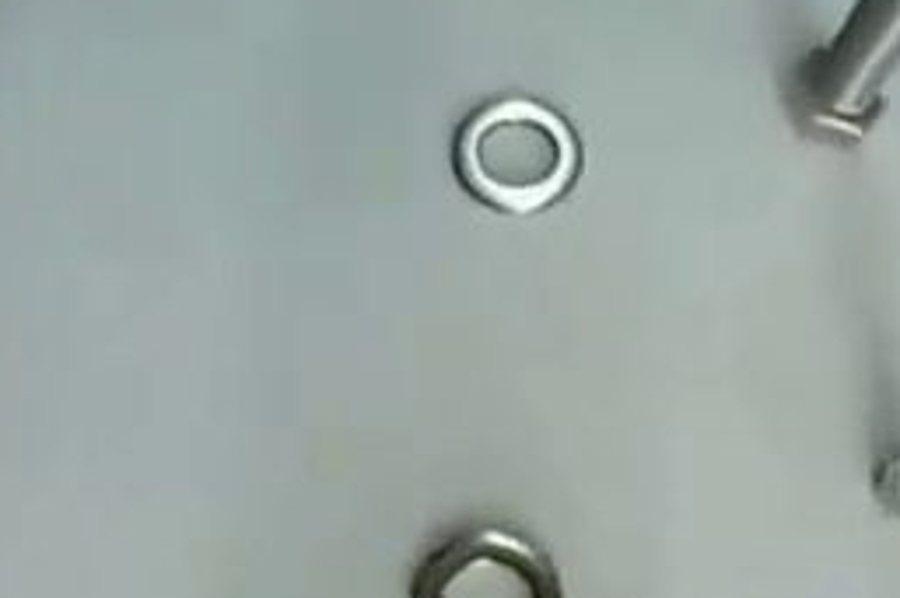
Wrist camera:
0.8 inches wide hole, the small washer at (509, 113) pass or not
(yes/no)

No.

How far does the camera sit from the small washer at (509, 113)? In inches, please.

Approx. 8 inches.

